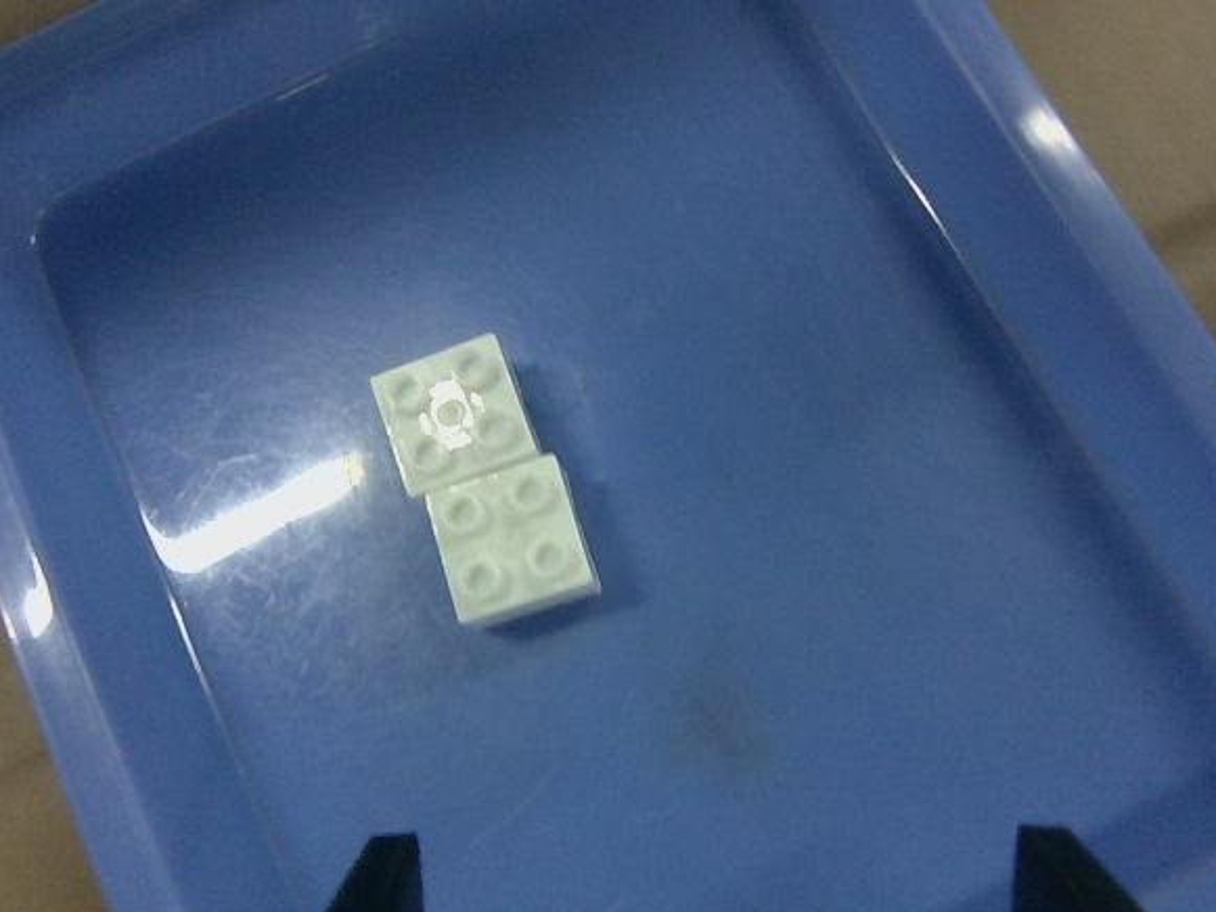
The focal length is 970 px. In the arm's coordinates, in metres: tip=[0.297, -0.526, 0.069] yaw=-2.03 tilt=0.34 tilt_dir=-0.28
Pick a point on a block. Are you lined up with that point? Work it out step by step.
Block: pixel (507, 532)
Going straight down, the gripper lands at: (713, 823)
Gap right in the picture: about -0.046 m
Gap up in the picture: about 0.066 m
Picture right, in the arm's axes = (cos(yaw), sin(yaw)) = (cos(-2.03), sin(-2.03)) = (-0.443, -0.896)
Picture up, in the arm's axes = (-sin(yaw), cos(yaw)) = (0.896, -0.443)
Move = gap right * picture right + gap up * picture up = -0.046 * (-0.443, -0.896) + 0.066 * (0.896, -0.443) = (0.080, 0.012) m
Target = tip + move = (0.297, -0.526) + (0.080, 0.012) = (0.377, -0.514) m
Distance to move = sqrt(0.080^2 + 0.012^2) = 0.081 m
Lined up (within 0.02 m)? 0.081 >= 0.02, so no
